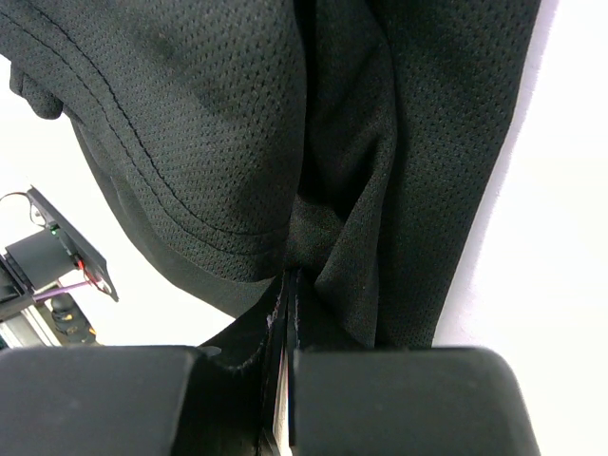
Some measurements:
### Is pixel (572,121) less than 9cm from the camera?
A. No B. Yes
B

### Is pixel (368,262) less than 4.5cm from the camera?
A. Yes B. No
B

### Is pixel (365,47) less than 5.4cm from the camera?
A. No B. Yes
A

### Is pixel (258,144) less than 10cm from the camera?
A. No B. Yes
B

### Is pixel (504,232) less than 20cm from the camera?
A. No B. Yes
B

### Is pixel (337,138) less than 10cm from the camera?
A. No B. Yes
B

